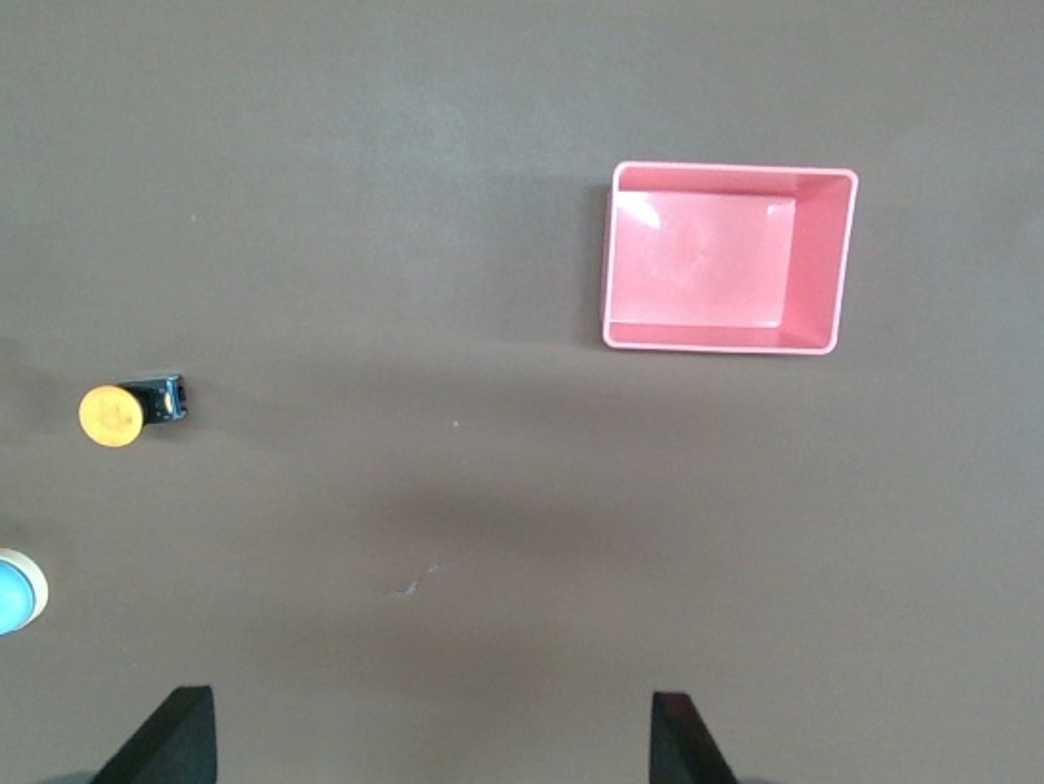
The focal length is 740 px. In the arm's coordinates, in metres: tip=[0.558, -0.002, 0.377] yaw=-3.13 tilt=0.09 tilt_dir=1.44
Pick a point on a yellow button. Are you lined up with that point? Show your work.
Yellow button: at (112, 413)
Going straight down, the gripper lands at: (476, 412)
Error right in the picture ~ -0.226 m
Error up in the picture ~ 0.016 m
Picture right, in the arm's axes = (cos(yaw), sin(yaw)) = (cos(-3.13), sin(-3.13)) = (-1.000, -0.012)
Picture up, in the arm's axes = (-sin(yaw), cos(yaw)) = (0.012, -1.000)
Move = error right * picture right + error up * picture up = -0.226 * (-1.000, -0.012) + 0.016 * (0.012, -1.000) = (0.226, -0.013) m
Target = tip + move = (0.558, -0.002) + (0.226, -0.013) = (0.784, -0.015) m
Distance to move = sqrt(0.226**2 + (-0.013)**2) = 0.226 m
Lined up (within 0.02 m)? 0.226 >= 0.02, so no
